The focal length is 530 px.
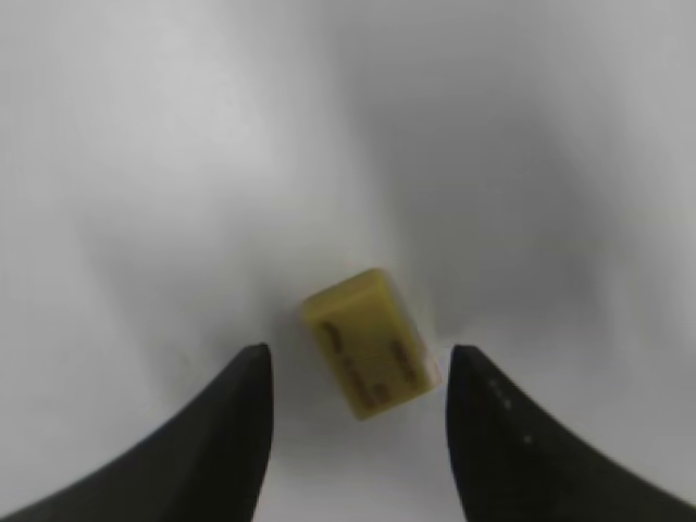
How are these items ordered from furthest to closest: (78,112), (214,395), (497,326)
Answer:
1. (497,326)
2. (78,112)
3. (214,395)

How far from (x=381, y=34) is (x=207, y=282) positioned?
0.232ft

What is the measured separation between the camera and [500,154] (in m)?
0.126

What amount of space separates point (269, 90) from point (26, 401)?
102mm

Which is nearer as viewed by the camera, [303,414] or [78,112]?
[78,112]

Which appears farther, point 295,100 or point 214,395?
point 295,100

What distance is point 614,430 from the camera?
151 millimetres

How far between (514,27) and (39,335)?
0.438ft

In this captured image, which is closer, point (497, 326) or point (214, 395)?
point (214, 395)

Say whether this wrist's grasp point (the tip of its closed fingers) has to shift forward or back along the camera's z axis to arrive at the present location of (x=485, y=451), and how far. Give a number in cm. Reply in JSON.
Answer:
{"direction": "back", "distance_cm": 2.7}

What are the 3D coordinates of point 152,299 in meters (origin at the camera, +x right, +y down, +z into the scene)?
(-0.048, 0.014, 0.132)

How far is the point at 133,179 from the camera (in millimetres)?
123

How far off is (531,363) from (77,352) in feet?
0.384

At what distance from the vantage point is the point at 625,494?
66 mm

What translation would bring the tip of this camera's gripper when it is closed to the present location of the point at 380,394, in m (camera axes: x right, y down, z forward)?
(0.005, 0.003, 0.014)

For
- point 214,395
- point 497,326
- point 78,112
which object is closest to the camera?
point 214,395

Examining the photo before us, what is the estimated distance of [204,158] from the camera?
122 mm

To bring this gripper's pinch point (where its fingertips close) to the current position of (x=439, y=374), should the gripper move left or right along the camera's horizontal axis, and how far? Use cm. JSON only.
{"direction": "right", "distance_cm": 2.2}

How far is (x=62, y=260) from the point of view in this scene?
0.128 metres

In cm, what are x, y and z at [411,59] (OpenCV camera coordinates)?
(1.4, -4.0, 11.8)

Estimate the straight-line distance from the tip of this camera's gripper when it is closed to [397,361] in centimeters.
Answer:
1.7

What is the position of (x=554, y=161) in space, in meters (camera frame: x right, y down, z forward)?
(0.049, -0.019, 0.127)

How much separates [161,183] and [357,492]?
0.331 ft

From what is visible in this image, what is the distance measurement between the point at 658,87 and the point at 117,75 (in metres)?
0.120

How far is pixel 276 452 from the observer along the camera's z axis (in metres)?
0.148

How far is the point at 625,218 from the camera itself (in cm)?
13.2

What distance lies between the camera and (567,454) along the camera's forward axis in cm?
7.6
